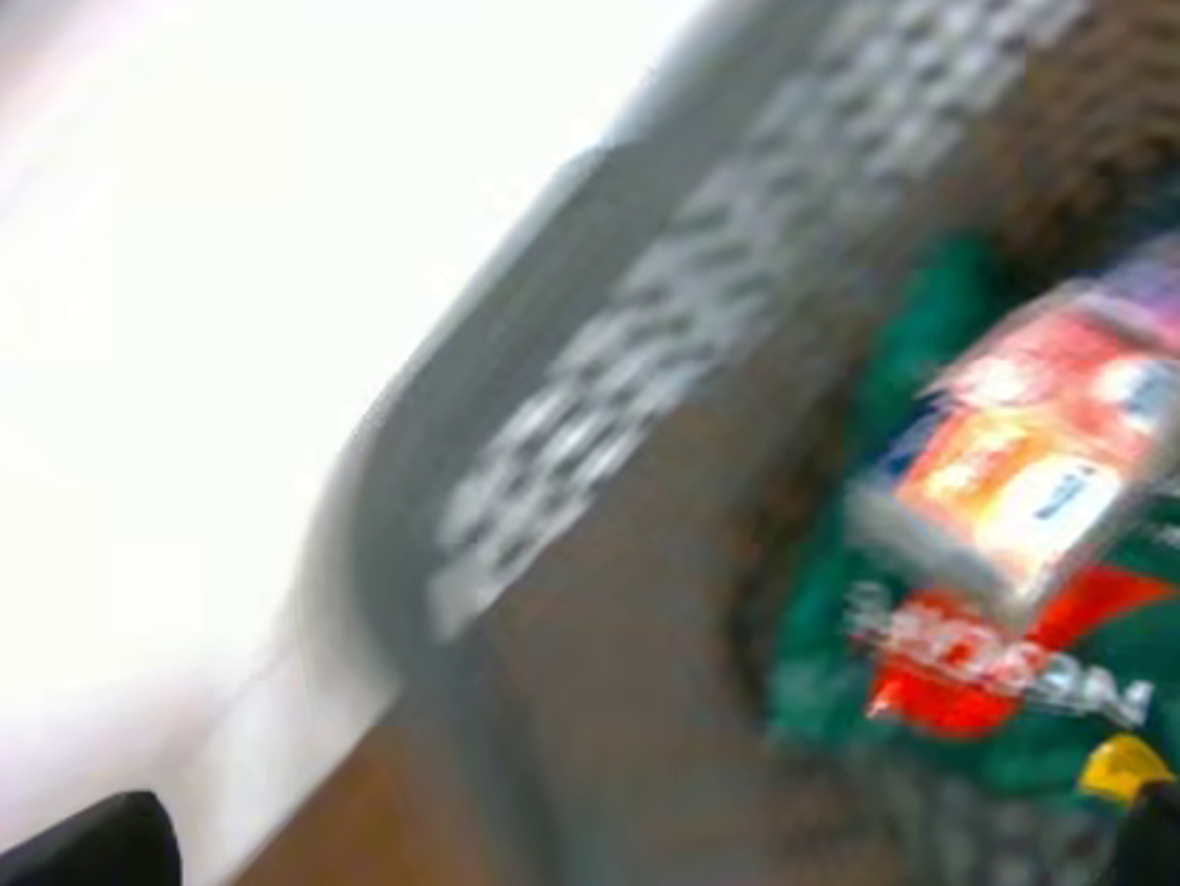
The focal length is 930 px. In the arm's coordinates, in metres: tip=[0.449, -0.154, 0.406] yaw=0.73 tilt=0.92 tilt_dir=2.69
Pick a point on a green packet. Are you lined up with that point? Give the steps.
Green packet: pixel (1152, 653)
Spot straight below the gripper: (1037, 867)
Offset right in the image ≈ 0.059 m
Offset up in the image ≈ 0.080 m
Image right, in the arm's axes = (cos(yaw), sin(yaw)) = (cos(0.73), sin(0.73)) = (0.745, 0.667)
Image up, in the arm's axes = (-sin(yaw), cos(yaw)) = (-0.667, 0.745)
Move = offset right * image right + offset up * image up = 0.059 * (0.745, 0.667) + 0.080 * (-0.667, 0.745) = (-0.009, 0.099) m
Goal = tip + move = (0.449, -0.154) + (-0.009, 0.099) = (0.440, -0.055) m
Length of the move = sqrt((-0.009)^2 + 0.099^2) = 0.099 m
Lined up (within 0.02 m)? 0.099 >= 0.02, so no
